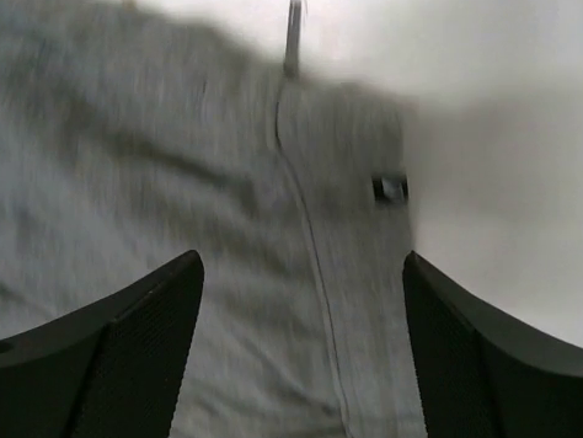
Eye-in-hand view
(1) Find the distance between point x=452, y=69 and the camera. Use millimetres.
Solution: 174mm
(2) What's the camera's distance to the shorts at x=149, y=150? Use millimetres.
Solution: 221mm
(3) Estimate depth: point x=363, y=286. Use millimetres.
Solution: 220mm
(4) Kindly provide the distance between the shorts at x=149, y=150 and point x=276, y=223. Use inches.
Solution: 2.6in
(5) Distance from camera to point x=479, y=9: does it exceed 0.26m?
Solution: Nope
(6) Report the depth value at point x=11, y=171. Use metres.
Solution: 0.244m
